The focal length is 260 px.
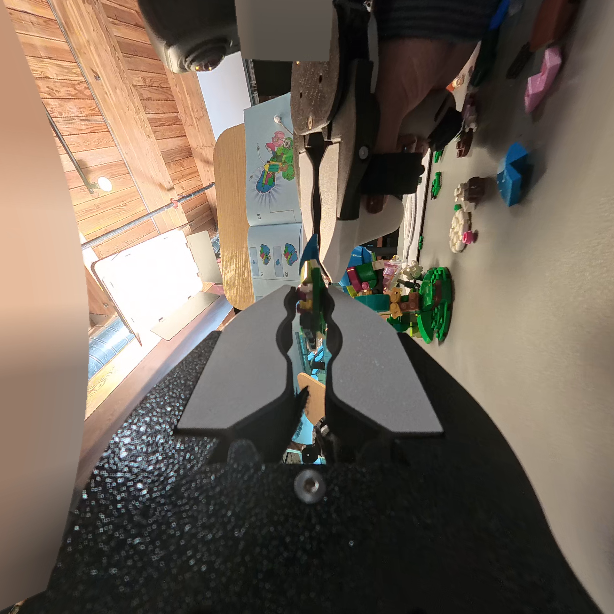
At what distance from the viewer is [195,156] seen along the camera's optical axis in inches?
148.84

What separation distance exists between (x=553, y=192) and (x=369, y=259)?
0.153m

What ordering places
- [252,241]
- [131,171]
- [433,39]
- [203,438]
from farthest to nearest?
[131,171] → [252,241] → [433,39] → [203,438]

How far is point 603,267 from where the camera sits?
67mm

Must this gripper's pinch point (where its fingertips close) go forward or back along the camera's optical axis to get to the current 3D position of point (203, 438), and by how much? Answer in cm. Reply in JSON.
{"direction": "back", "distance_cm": 8.2}

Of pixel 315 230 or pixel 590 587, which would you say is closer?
pixel 590 587

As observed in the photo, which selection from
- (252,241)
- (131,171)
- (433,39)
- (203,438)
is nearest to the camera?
(203,438)

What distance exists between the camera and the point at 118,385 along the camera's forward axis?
2.242 metres

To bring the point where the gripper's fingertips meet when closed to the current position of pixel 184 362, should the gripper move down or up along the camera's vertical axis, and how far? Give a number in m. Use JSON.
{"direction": "down", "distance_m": 0.027}

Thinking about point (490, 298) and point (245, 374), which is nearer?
point (245, 374)

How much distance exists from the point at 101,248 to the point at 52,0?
196.9 cm

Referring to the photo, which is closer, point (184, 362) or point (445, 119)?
point (184, 362)

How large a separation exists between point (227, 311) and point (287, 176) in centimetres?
271.0

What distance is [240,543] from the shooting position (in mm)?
43

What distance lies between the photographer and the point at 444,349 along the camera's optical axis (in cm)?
20.5

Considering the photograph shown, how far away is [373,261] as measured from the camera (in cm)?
23.7

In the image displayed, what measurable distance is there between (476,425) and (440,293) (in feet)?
0.476

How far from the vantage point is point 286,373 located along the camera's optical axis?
77mm

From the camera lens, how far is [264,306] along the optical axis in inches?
4.27

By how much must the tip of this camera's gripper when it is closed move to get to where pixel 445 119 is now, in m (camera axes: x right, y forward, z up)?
(0.087, 0.019, 0.109)

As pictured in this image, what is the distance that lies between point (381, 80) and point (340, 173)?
4.9 cm

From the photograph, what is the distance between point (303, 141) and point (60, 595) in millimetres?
221

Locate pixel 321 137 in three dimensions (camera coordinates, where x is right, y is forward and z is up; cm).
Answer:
(1.0, 17.6, 11.6)

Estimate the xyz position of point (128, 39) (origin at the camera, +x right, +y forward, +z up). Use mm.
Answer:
(-1924, 2775, 2885)

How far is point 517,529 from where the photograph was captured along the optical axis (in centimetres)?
4.8

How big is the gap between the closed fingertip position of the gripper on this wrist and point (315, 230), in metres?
0.069

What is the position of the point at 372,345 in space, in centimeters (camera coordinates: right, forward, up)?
(2.3, 8.9, -1.3)
